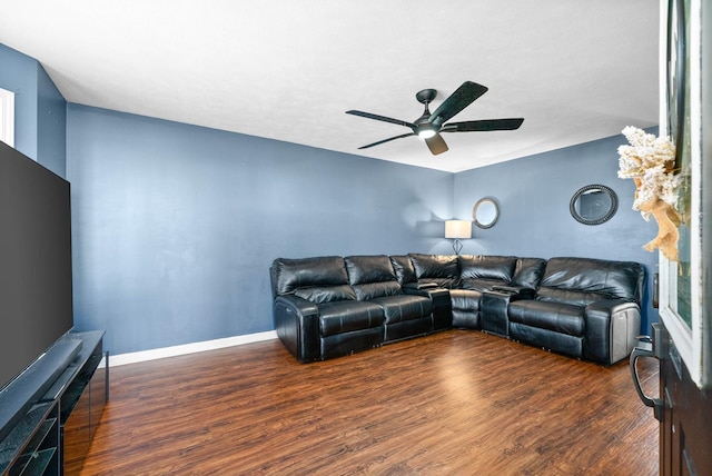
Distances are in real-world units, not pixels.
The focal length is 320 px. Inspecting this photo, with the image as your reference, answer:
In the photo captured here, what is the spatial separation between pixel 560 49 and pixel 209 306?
396 centimetres

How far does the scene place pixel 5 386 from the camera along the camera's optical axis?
114cm

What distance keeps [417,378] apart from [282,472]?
56.6 inches

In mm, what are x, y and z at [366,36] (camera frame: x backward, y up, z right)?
(-2006, 1282, 67)

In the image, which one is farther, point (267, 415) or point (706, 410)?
point (267, 415)

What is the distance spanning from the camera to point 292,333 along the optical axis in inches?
128

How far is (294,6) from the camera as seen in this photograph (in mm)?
1744

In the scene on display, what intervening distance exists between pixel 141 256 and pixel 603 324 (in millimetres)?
4621

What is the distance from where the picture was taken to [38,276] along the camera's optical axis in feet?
4.74

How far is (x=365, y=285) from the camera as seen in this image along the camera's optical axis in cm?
420

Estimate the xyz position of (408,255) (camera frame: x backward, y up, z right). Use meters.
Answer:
(-4.96, -0.27, 0.83)

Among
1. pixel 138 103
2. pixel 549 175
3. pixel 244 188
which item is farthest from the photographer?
pixel 549 175

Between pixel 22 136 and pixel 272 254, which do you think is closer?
pixel 22 136

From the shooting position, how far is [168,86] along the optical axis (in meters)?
2.66

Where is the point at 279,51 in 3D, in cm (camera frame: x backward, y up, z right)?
(-217, 128, -52)

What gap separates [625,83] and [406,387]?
305 centimetres

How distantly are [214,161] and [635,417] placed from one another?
440cm

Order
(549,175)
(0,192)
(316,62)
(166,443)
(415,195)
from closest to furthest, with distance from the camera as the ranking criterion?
(0,192) < (166,443) < (316,62) < (549,175) < (415,195)

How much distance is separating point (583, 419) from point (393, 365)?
1508 mm

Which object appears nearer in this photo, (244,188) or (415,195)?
(244,188)

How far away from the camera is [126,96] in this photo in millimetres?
2838

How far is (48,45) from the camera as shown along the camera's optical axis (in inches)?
82.1

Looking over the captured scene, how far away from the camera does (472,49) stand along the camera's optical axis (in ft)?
7.00
